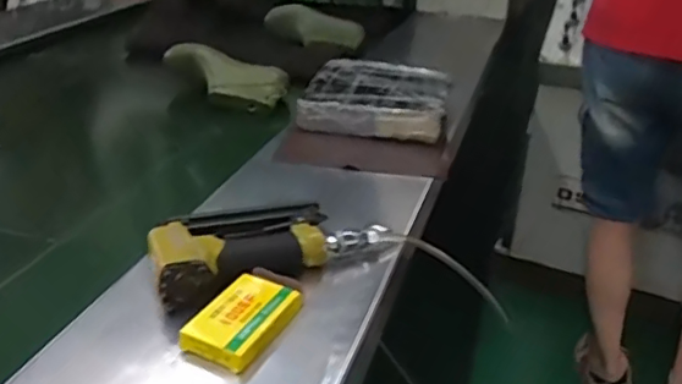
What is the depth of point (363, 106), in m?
1.073
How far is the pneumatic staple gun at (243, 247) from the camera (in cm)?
71.6
